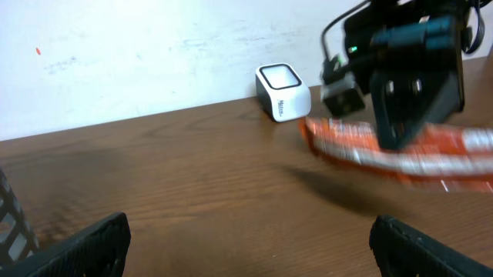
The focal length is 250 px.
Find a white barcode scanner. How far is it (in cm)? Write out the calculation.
Pixel: (283, 92)
Edges: (258, 97), (306, 86)
Span in pixels = sqrt((306 - 258)^2 + (97 - 86)^2) = 49 px
Physical span: about 10.6 cm
Distance from the camera = focal length * physical span / span in pixels = 250 * 10.6 / 49 = 54.1 cm
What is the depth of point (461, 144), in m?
0.18
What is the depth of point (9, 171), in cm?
42.1
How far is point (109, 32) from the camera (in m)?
0.49
